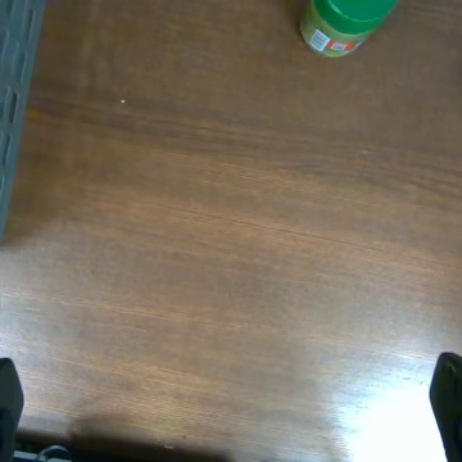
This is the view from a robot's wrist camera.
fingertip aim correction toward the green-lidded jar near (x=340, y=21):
right: 9 cm; up: 8 cm
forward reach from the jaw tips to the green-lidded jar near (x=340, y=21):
32 cm
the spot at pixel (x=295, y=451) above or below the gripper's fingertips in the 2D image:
below
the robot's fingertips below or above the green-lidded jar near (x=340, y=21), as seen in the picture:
below
